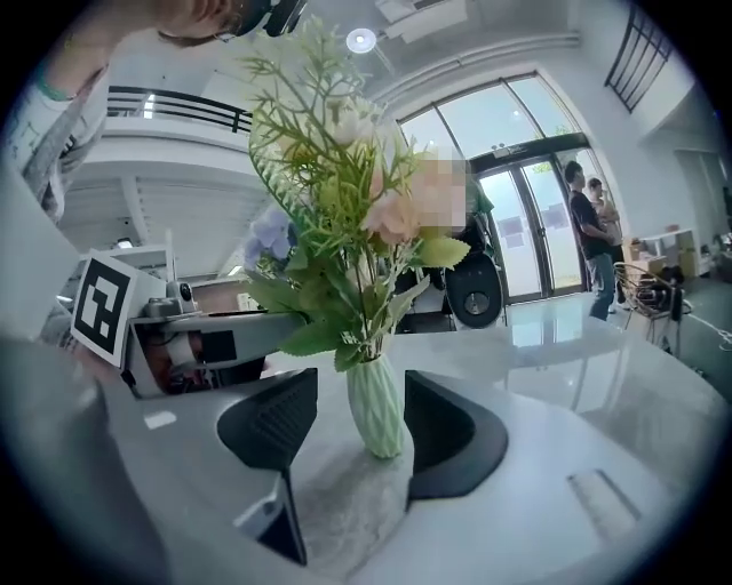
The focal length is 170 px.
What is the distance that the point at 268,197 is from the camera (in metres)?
2.304

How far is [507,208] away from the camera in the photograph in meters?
2.291

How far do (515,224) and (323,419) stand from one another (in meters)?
3.551

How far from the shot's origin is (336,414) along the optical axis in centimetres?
24.6

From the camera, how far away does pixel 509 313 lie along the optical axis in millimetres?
2146

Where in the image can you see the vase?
(378, 407)

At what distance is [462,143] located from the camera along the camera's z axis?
2426mm

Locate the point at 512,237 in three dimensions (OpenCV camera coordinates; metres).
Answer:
(2.534, -0.842, 2.316)

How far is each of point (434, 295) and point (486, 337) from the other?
2740 mm

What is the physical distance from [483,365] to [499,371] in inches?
1.47

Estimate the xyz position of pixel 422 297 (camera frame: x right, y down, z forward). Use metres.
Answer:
(1.101, 0.196, 3.071)

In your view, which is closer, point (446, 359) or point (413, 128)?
point (446, 359)

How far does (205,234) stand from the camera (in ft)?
8.612

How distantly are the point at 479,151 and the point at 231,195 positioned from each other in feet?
13.772

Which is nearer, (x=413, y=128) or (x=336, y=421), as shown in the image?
(x=336, y=421)

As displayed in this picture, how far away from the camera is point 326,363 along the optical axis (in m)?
0.455

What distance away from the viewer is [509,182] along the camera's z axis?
216.5 cm

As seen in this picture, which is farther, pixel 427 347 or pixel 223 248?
pixel 223 248
